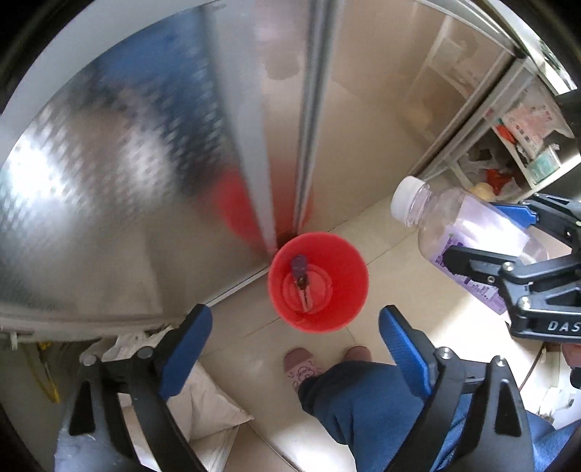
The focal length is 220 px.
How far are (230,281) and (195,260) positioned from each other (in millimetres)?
241

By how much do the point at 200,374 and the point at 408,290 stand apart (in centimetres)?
66.1

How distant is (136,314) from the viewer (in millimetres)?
319

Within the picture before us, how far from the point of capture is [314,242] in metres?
0.483

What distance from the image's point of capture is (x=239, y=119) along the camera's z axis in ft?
0.354

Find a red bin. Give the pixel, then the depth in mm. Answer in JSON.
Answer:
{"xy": [319, 282], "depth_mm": 593}

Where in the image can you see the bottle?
[468, 225]

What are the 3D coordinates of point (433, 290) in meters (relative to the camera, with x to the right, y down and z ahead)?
(0.480, 0.164, 0.642)

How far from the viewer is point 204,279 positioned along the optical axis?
15.12 inches

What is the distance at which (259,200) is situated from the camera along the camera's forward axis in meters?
0.214

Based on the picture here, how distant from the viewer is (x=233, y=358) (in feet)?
1.838

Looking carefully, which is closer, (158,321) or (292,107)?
(292,107)

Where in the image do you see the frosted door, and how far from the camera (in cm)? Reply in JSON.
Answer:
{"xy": [145, 163], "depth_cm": 10.0}

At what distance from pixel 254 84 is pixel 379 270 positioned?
2.141 feet

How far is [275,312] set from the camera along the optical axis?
604mm

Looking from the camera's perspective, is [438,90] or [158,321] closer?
[438,90]

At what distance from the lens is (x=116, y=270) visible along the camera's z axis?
0.170 meters

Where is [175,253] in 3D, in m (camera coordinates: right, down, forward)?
(-0.133, 0.012, 0.225)

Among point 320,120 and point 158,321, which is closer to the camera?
point 320,120

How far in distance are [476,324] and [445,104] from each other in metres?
0.816
